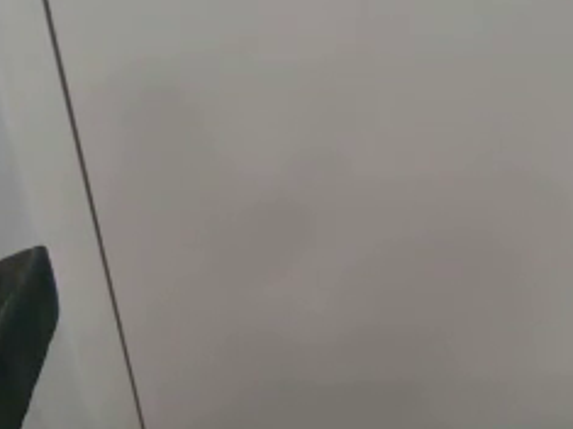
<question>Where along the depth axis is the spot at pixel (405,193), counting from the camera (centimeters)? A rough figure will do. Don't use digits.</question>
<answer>Forty-three centimetres.</answer>
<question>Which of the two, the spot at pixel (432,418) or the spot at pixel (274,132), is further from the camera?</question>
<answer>The spot at pixel (432,418).</answer>
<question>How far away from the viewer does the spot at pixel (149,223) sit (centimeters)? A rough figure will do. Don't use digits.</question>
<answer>Forty-three centimetres.</answer>
